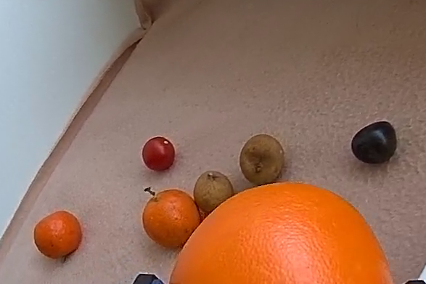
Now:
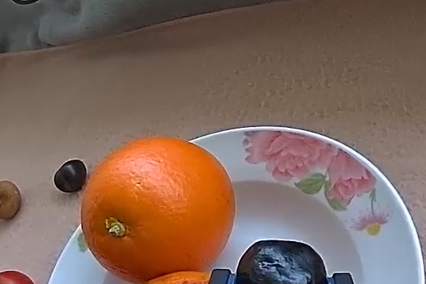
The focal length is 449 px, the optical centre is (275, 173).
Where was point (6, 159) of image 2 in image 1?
[241, 99]
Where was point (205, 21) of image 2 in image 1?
out of view
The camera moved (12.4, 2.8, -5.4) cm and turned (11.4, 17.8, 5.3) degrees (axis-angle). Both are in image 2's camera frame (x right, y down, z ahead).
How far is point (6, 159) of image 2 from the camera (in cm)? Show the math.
Match in image 1: (241, 99)
Lens distortion: too large to triangulate
Estimated depth: about 35.9 cm
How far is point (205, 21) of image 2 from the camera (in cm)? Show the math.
Match in image 1: out of view, so can't triangulate
Estimated depth: about 35.5 cm
